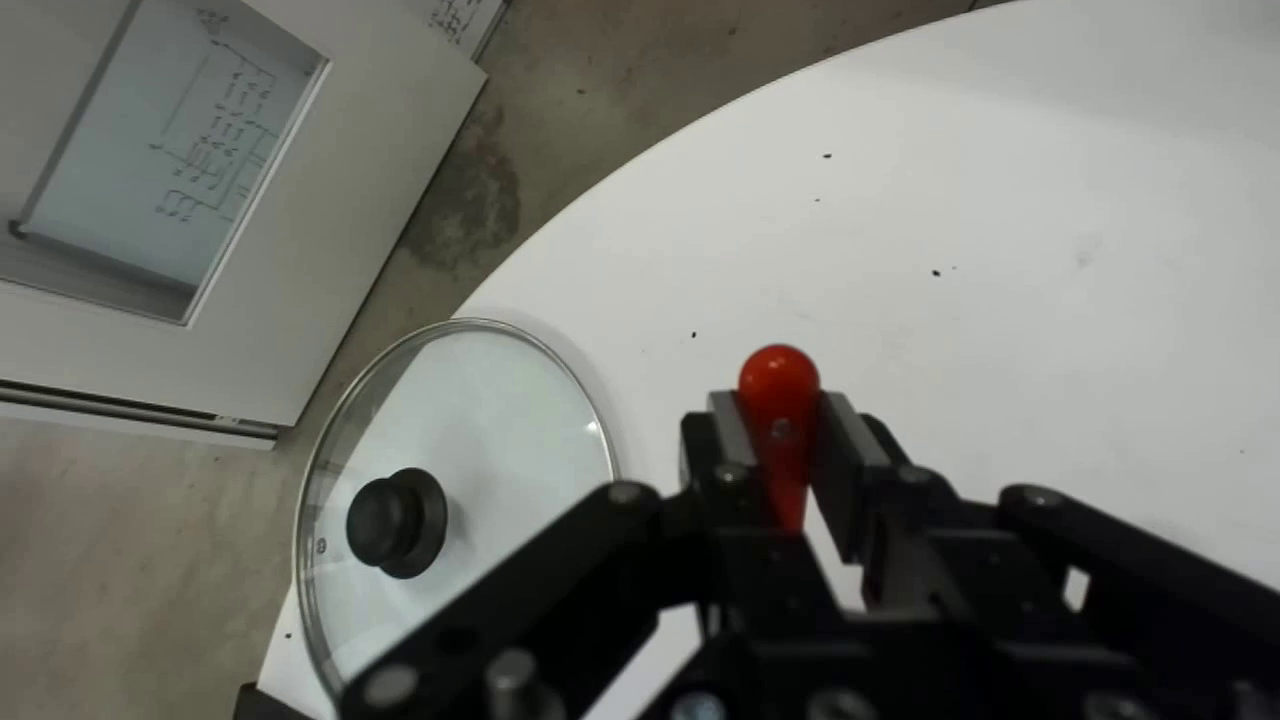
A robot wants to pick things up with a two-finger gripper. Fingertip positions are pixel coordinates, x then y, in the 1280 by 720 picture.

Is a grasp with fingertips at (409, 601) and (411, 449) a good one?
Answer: Yes

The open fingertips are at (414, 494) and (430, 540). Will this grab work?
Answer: No

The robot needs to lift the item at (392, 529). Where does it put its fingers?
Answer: [[402, 603], [420, 445]]

